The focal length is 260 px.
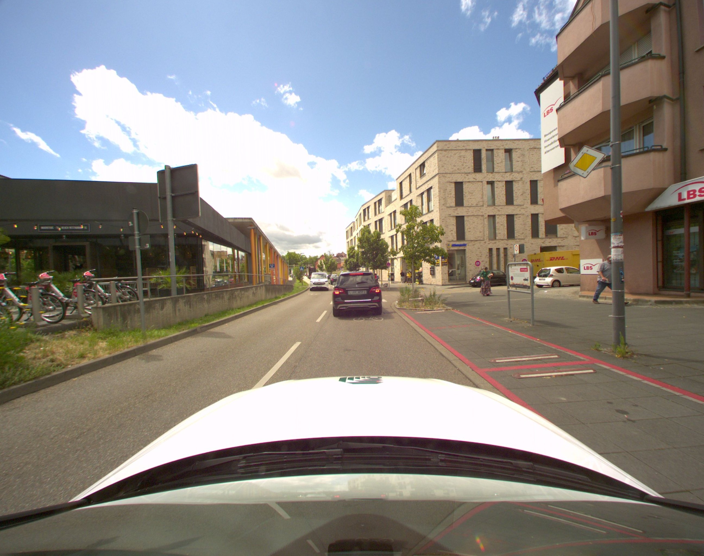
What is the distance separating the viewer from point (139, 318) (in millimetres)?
7011

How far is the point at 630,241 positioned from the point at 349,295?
10384mm

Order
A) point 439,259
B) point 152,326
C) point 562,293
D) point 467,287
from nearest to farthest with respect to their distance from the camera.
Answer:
point 152,326 → point 562,293 → point 467,287 → point 439,259

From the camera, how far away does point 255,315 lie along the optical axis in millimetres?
10653

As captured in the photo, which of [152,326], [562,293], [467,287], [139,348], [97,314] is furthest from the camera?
[467,287]

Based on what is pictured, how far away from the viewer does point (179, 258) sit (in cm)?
2059

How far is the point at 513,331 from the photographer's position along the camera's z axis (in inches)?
244

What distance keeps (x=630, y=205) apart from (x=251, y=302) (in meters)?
15.9

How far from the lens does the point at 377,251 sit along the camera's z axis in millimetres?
27285

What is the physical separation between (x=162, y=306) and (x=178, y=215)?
3.33 metres

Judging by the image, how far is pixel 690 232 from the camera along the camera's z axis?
8.38 metres

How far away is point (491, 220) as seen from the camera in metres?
27.1

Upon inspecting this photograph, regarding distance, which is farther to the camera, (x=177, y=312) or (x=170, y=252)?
(x=170, y=252)

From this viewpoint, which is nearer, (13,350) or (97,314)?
(13,350)

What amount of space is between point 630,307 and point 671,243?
3325mm

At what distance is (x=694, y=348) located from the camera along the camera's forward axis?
13.9ft

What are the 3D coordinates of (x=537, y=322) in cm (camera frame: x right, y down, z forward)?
(470, 118, 686)

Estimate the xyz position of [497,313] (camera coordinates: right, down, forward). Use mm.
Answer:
(4565, 1198, 8529)

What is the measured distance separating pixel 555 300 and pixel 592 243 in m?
3.22

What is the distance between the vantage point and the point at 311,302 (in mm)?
15936

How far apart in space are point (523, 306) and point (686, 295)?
421cm

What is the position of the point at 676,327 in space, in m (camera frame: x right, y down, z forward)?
(6.62, 1.05, 5.46)

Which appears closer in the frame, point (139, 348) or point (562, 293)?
point (139, 348)
